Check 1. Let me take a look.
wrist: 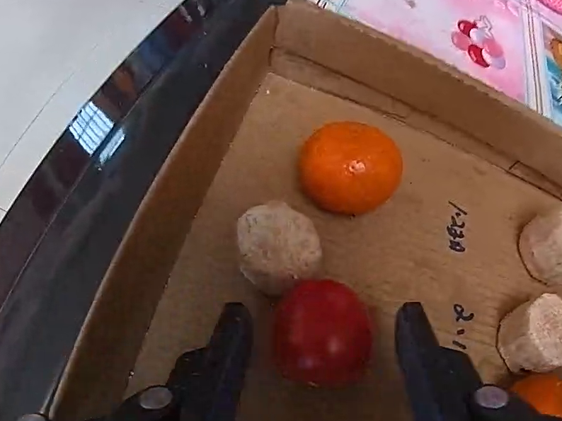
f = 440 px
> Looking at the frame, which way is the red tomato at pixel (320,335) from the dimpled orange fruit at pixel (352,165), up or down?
down
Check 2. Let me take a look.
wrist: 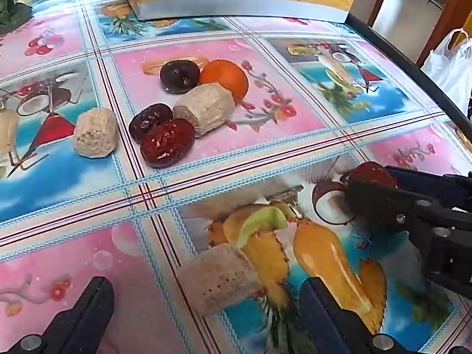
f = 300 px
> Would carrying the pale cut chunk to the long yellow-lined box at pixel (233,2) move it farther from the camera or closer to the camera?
farther
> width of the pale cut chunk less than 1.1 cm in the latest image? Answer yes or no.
no
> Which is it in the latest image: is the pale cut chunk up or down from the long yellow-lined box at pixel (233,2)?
down
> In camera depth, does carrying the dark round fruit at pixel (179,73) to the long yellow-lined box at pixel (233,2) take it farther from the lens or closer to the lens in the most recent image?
farther
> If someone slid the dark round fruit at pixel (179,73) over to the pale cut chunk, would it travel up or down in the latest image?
down
